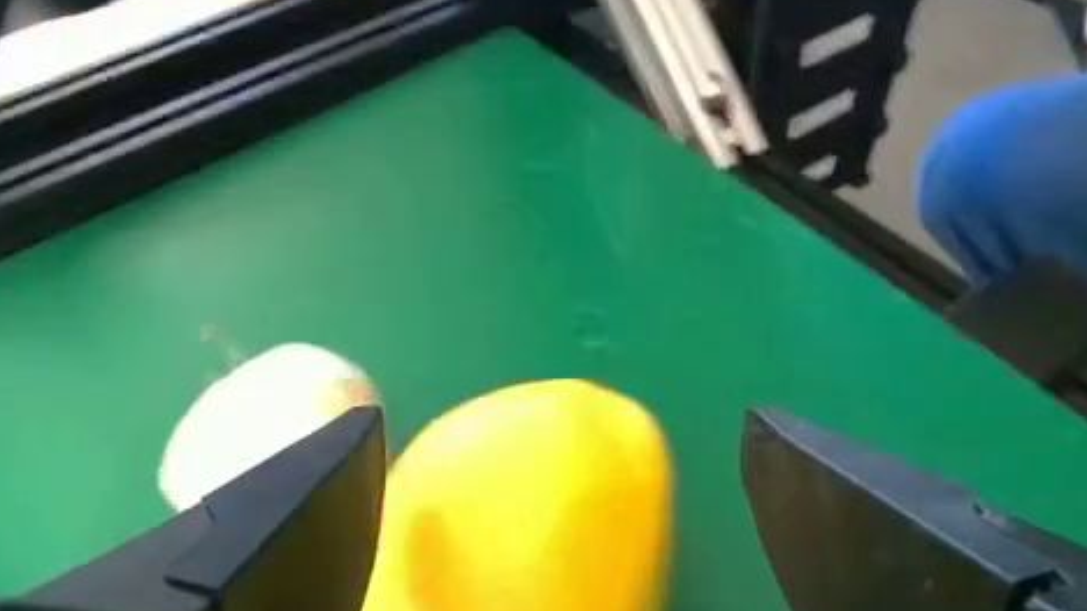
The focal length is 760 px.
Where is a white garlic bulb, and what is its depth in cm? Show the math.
Position in the image: (247, 412)
Endpoints: (159, 465), (349, 363)
Span in the image = sqrt((349 - 159)^2 + (465 - 363)^2) = 216 px
Physical span: about 3.8 cm
Depth = focal length * physical span / span in the image = 760 * 3.8 / 216 = 13.4 cm
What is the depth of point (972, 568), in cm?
6.3
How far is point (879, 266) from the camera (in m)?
0.17
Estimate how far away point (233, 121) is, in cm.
23.7
